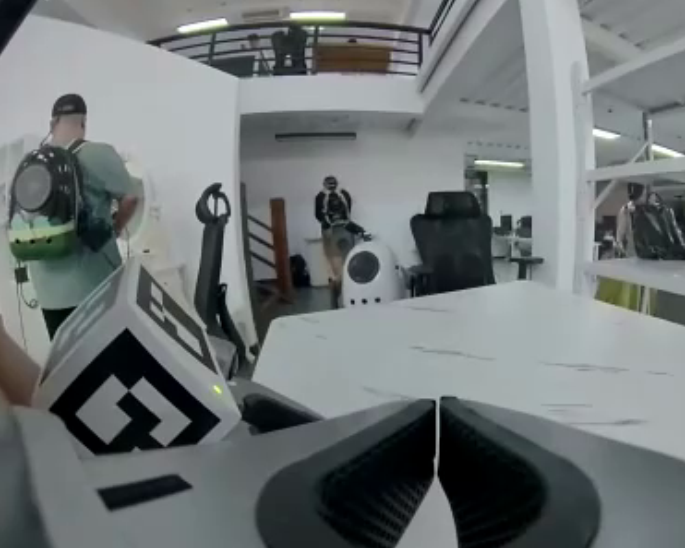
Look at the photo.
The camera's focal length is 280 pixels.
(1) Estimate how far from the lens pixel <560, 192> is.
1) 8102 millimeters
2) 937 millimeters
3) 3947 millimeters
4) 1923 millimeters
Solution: 2
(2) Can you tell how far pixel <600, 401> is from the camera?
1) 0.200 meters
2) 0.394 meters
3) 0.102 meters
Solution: 1
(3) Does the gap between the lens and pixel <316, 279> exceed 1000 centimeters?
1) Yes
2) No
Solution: 2
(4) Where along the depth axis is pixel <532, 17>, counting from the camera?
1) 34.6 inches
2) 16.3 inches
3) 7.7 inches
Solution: 1
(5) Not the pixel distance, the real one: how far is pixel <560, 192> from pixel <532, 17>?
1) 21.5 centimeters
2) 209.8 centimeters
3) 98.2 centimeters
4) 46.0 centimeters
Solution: 3
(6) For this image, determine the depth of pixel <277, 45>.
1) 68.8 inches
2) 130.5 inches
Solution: 2
